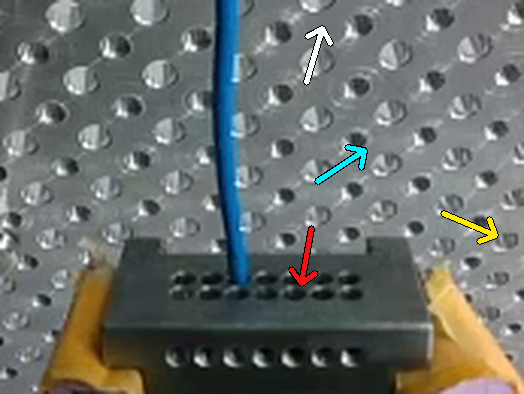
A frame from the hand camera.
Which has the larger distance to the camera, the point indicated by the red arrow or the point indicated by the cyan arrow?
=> point indicated by the cyan arrow
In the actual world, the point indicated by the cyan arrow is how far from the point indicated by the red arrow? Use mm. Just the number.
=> 140
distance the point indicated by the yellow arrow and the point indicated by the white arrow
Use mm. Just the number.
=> 103
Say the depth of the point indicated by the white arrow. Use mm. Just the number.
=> 226
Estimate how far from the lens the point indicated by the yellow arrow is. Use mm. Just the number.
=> 291
